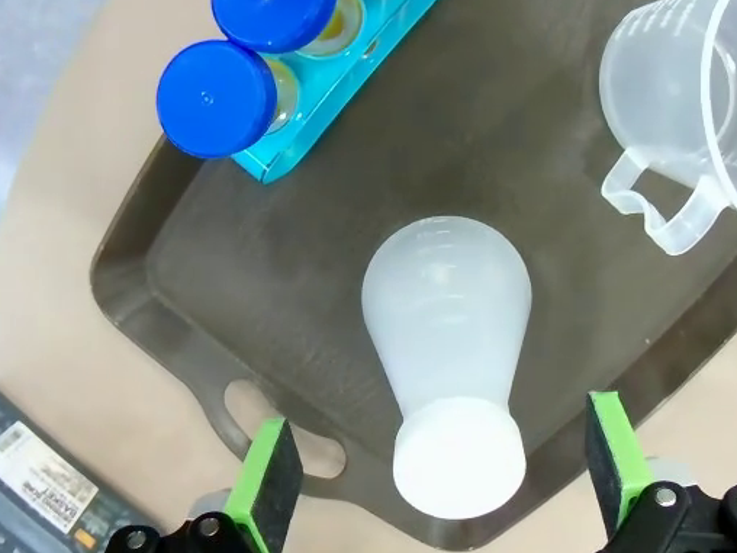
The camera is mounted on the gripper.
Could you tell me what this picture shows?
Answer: A robot gripper is poised over a dark tray holding plastic labware, seen from above on a beige surface.
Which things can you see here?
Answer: I can see a dark tray, a white capped bottle, a clear plastic jug, a blue rack with blue-lidded containers, green-edged gripper fingers and part of a device with a label.
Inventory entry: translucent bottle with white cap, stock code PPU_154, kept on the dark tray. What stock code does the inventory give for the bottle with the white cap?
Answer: The bottle's stock code is PPU_154.
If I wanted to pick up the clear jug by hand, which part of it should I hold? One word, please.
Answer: Handle
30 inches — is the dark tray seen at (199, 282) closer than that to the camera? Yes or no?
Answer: yes
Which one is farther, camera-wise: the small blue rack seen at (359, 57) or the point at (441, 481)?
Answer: the small blue rack seen at (359, 57)
